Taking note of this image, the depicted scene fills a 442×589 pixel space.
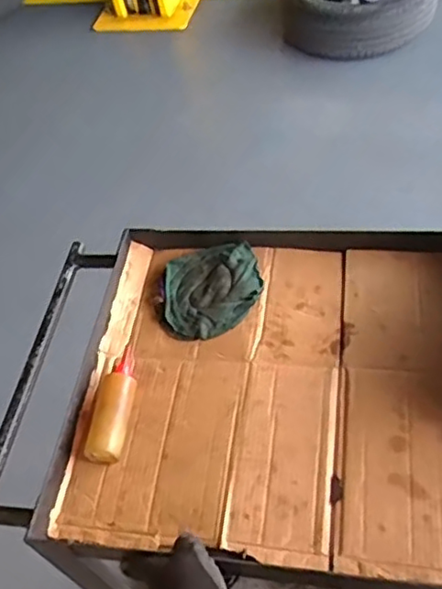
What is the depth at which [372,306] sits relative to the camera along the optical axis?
83.7 centimetres

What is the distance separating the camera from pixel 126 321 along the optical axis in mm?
888

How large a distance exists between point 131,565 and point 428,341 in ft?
1.441

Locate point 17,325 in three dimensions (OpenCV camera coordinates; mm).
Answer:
(-685, 106, 2121)

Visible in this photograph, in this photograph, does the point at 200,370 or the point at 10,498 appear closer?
the point at 200,370

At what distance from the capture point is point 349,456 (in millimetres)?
724

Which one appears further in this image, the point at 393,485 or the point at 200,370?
the point at 200,370

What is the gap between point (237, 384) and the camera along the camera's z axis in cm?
79.3

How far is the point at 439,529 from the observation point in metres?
0.655

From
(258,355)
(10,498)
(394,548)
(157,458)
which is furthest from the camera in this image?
(10,498)

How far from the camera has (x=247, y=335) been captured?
0.836 metres

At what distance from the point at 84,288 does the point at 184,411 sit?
1.869 ft

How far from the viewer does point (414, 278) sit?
2.786ft

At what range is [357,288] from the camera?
33.60 inches

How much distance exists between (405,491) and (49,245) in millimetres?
1992

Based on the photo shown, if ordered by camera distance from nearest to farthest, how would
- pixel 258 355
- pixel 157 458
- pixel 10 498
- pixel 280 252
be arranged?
pixel 157 458 → pixel 258 355 → pixel 280 252 → pixel 10 498

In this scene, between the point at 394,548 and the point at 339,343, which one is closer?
the point at 394,548

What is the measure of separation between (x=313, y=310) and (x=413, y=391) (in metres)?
0.172

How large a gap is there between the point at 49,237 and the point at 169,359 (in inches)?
70.21

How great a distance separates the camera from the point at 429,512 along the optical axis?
0.666m

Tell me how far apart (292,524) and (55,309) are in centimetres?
45.3

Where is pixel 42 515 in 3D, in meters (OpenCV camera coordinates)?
(-0.201, 0.248, 0.710)

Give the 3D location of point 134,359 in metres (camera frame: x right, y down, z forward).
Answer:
(-0.117, 0.088, 0.849)
